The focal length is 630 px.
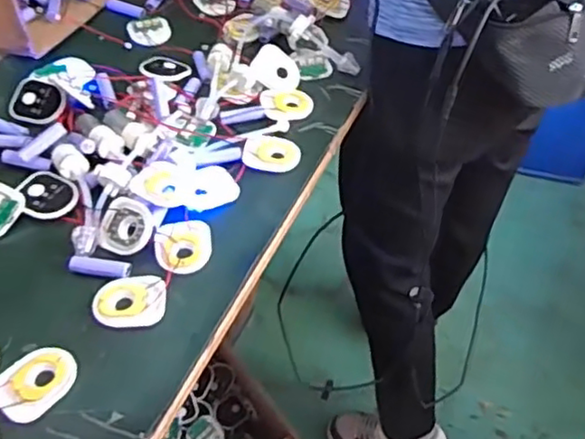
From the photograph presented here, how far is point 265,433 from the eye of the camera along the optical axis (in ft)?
3.363

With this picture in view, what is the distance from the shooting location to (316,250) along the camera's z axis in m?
1.429

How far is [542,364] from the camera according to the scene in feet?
4.265

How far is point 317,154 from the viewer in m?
0.662

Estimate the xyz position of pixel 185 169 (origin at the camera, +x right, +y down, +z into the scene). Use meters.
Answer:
(-0.105, -0.050, 0.627)

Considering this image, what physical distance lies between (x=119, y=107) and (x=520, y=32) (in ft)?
1.413

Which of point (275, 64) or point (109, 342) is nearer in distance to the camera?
point (109, 342)

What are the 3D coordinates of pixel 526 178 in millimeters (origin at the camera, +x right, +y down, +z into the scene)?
(594, -104, 1561)

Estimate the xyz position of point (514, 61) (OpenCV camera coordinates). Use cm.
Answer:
(23.2, -16.5, 64.3)

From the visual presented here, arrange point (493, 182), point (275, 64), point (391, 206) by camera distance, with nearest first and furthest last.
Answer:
point (275, 64) < point (391, 206) < point (493, 182)

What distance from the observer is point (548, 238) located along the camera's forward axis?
4.942 ft

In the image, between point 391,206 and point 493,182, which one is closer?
point 391,206

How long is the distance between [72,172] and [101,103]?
0.361 feet

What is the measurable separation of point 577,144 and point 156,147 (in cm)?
117.3

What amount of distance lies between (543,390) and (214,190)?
0.926m

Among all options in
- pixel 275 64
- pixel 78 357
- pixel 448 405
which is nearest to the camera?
pixel 78 357

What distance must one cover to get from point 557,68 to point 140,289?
1.551 feet

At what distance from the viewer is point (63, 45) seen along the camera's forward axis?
2.569 ft

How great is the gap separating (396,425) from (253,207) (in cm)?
63.7

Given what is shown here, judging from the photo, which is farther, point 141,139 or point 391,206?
point 391,206

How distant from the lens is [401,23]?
0.683 m

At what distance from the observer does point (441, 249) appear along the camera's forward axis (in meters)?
1.089

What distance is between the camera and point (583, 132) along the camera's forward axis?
4.800 feet
